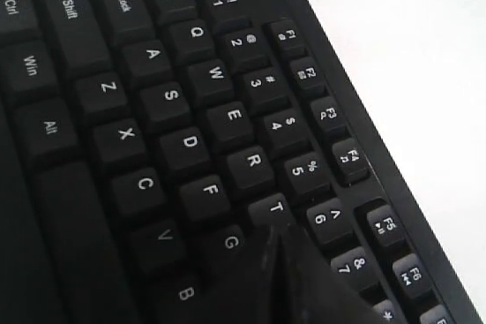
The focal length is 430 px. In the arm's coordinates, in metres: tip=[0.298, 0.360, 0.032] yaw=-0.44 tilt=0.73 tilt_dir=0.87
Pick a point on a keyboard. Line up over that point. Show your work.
Keyboard: pixel (178, 109)
Spot straight below the gripper: (258, 284)
Offset right in the picture ≈ -0.031 m
Offset up in the picture ≈ 0.061 m
Picture right, in the arm's axes = (cos(yaw), sin(yaw)) = (cos(-0.44), sin(-0.44)) = (0.905, -0.426)
Picture up, in the arm's axes = (-sin(yaw), cos(yaw)) = (0.426, 0.905)
Move = offset right × picture right + offset up × picture up = -0.031 × (0.905, -0.426) + 0.061 × (0.426, 0.905) = (-0.002, 0.068) m
Target = tip + move = (0.298, 0.360) + (-0.002, 0.068) = (0.296, 0.428) m
Distance to move = √((-0.002)² + 0.068²) = 0.068 m
Lined up already (within 0.02 m)? 0.068 ≥ 0.02, so no
